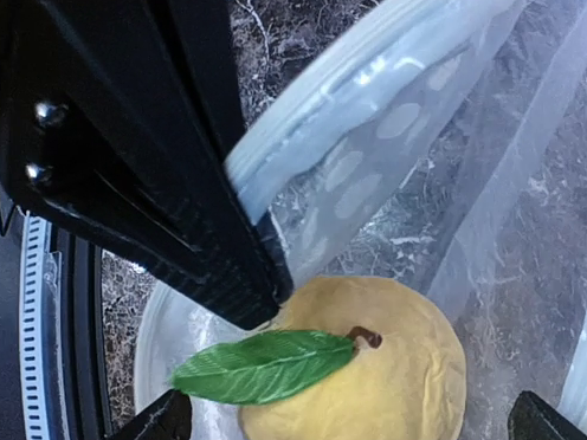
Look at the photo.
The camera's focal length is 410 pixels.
the green leaf at pixel [276, 366] offset from gripper (L/R) - 0.7 in to the left
Fingers up or down in cam image for the green leaf at pixel [276, 366] - up
TCP correction for the zipper strip at pixel [373, 70] - 0.1 in to the right; 3.2 in up
